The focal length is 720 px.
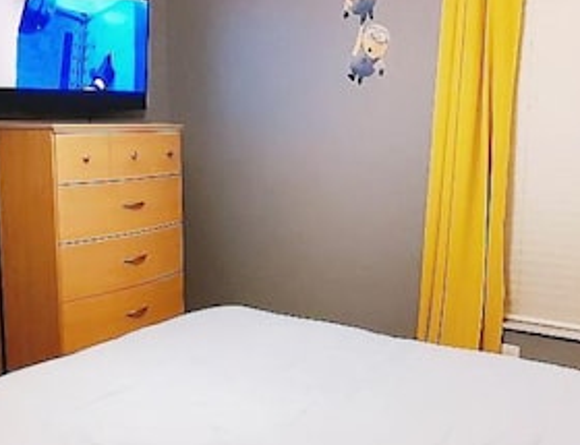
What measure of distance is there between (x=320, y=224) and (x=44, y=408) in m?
2.11

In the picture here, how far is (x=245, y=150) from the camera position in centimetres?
381

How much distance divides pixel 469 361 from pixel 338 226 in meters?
1.49

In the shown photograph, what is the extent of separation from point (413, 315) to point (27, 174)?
1845 millimetres

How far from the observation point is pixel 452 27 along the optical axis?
3.09m

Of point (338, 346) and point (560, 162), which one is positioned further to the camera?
point (560, 162)

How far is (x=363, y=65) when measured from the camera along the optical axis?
3.41m

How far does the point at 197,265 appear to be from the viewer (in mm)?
4051

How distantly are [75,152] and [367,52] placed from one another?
1.41m

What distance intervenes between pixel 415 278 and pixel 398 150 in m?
0.60

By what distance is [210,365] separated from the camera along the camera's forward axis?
6.74ft

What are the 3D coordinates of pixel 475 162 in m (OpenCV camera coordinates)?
(0.77, -0.25, 3.09)

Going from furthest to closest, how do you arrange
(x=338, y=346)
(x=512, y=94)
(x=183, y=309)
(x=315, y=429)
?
(x=183, y=309)
(x=512, y=94)
(x=338, y=346)
(x=315, y=429)

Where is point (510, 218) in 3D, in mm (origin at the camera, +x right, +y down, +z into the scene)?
(937, -18, 3172)

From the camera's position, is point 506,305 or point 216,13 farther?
point 216,13

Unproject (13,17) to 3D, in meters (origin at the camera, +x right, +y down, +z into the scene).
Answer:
(-1.21, -0.89, 3.07)

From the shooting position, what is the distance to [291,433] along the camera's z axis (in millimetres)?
1634

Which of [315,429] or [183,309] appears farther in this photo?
[183,309]

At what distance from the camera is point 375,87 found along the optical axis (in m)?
3.40

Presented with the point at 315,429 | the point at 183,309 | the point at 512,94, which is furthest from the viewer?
the point at 183,309

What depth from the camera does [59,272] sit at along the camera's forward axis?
117 inches

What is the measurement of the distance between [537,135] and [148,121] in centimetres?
205

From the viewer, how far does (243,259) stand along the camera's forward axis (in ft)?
12.7
